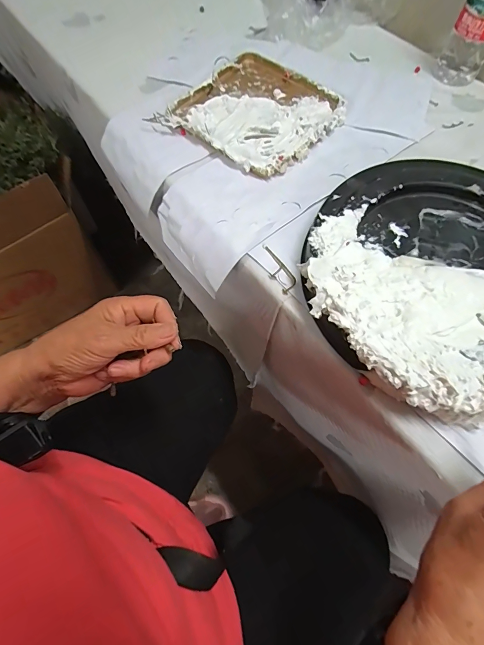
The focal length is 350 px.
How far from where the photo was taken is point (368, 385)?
1.097 ft

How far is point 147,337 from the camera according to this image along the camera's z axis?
0.946 ft

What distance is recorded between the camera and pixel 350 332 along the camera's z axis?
1.016 ft

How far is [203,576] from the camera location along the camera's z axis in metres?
0.290

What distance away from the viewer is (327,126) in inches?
18.67

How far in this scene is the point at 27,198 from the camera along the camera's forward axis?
75.1 cm

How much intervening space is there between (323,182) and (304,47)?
0.295 m

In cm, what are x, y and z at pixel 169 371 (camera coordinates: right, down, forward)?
(-11.7, 7.9, 55.7)

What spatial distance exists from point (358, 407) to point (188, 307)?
0.893m

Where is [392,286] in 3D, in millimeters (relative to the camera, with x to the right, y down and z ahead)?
(142, -34, 329)

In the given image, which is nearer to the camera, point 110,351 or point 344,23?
point 110,351

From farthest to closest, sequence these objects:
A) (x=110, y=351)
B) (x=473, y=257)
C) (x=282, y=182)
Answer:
(x=282, y=182) → (x=473, y=257) → (x=110, y=351)

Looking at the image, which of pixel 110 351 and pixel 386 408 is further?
pixel 386 408

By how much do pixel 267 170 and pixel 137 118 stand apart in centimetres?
20.0

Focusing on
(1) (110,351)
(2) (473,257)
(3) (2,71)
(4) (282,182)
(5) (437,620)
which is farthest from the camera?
(3) (2,71)

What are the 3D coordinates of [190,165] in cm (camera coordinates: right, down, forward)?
(-6.8, -20.9, 46.2)

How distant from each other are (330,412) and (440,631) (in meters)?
0.235

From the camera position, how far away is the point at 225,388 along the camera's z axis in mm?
554

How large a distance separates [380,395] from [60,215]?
826 mm

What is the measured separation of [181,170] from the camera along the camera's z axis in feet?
1.505

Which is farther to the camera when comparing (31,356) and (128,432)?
(128,432)

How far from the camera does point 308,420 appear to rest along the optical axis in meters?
0.528
